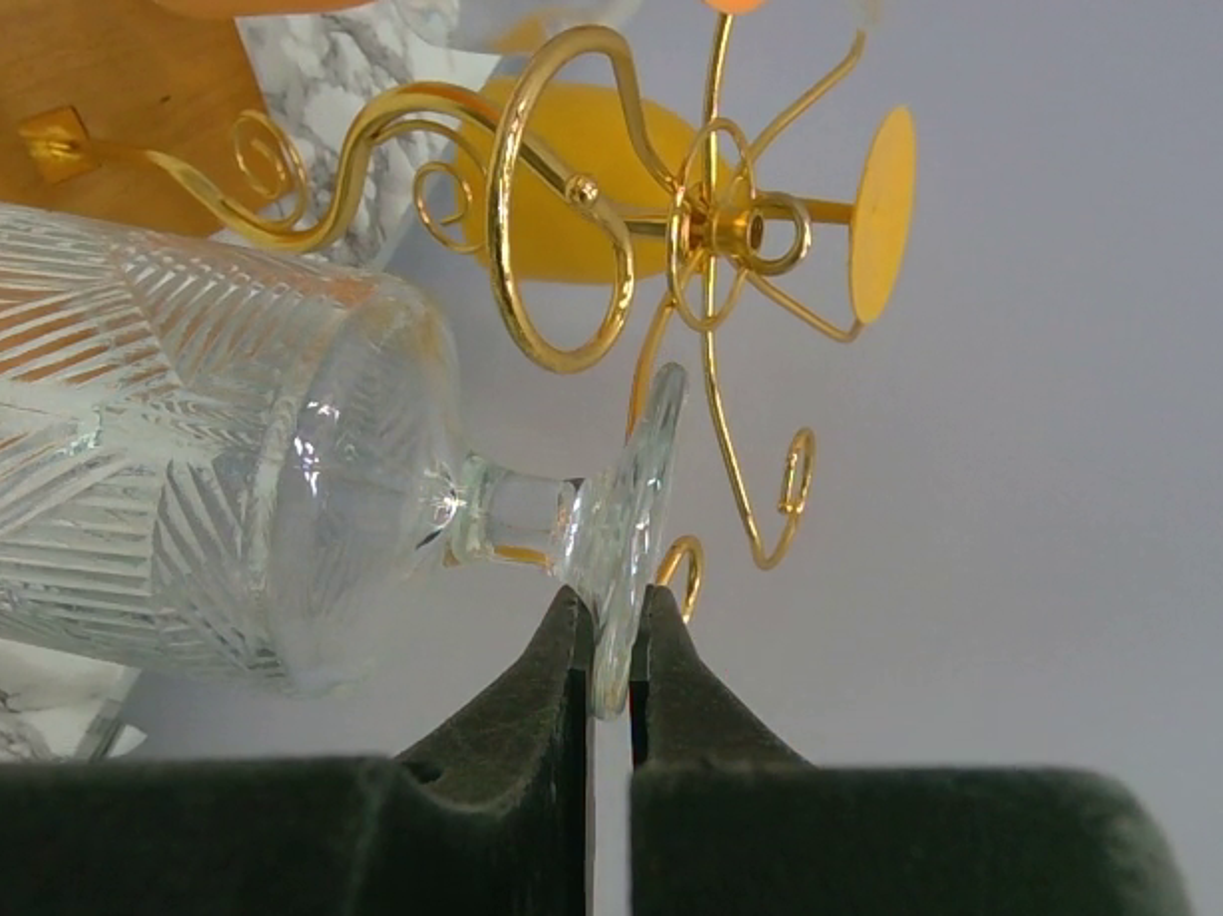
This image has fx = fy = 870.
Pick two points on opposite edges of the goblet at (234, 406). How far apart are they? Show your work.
Real size ≈ 6.0 cm
Edge pixels: (185, 673), (263, 254)
Size in pixels = √((263 − 185)² + (673 − 254)²) = 426 px
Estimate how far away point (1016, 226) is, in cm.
48.2
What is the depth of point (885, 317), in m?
0.482
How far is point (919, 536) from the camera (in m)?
0.418
